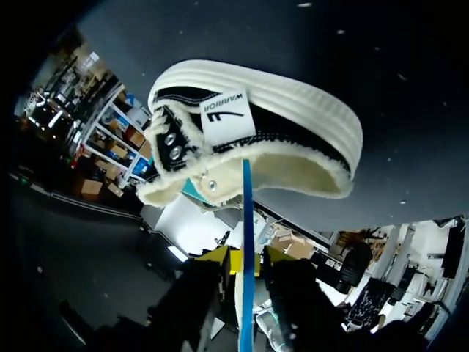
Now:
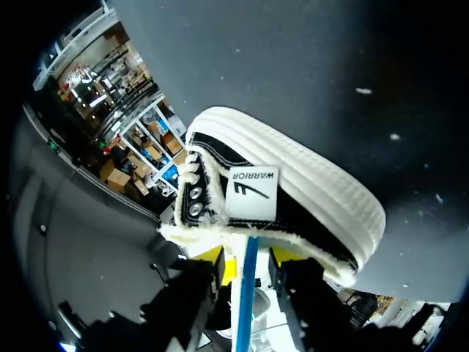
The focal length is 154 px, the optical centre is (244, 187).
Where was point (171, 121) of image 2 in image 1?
[130, 114]
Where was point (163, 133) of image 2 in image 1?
[124, 128]
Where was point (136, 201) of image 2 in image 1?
[114, 206]
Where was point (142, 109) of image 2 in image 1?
[99, 111]
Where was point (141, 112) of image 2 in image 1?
[98, 114]
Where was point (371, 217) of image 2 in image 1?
[345, 116]
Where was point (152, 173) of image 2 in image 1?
[121, 172]
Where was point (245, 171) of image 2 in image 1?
[214, 100]
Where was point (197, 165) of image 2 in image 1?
[165, 117]
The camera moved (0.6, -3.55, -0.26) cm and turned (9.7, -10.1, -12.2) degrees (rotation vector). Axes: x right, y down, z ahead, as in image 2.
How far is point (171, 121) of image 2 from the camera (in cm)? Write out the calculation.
Match in image 1: (130, 114)
Lens distortion: too large to triangulate
Depth ≈ 215.6 cm
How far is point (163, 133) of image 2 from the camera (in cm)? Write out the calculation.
Match in image 1: (124, 128)
Lens distortion: too large to triangulate
Depth ≈ 240.3 cm
